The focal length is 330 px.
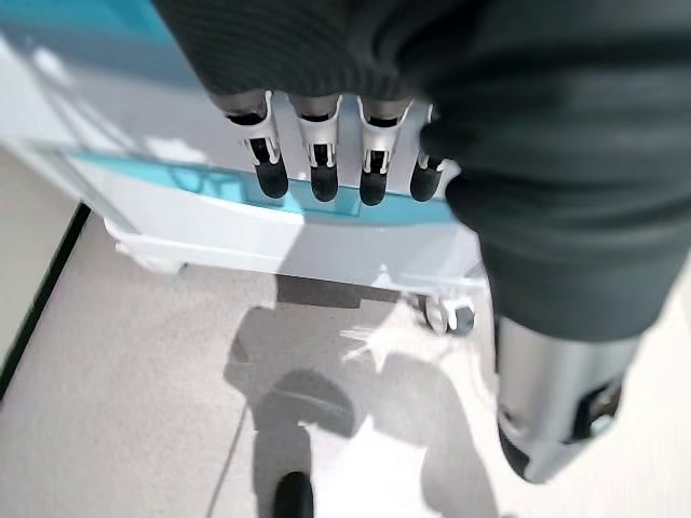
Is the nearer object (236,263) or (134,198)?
(134,198)

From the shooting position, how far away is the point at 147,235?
19.73 inches

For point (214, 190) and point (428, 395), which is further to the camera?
point (428, 395)

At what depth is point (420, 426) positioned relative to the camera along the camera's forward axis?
0.64 m

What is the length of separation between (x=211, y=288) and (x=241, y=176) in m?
0.40

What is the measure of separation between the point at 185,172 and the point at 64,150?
116mm

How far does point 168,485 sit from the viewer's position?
562mm

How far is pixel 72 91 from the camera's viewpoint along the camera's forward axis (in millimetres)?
261

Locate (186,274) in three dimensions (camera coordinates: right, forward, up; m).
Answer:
(-0.312, 0.683, 0.023)

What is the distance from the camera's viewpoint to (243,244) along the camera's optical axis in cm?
49.3

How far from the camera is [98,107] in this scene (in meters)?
0.27

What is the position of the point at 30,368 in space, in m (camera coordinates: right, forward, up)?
(-0.545, 0.597, -0.146)

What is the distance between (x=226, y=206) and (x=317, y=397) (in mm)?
401

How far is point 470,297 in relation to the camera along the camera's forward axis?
0.60 metres

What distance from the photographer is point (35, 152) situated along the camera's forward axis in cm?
34.4

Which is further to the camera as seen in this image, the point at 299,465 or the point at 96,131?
the point at 299,465

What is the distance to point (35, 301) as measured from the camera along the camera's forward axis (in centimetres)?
62.9

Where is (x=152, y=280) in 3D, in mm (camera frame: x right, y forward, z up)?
(-373, 672, 12)

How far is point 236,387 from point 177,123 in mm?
478

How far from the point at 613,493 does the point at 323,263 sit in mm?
707

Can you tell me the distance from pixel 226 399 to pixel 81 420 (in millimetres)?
238
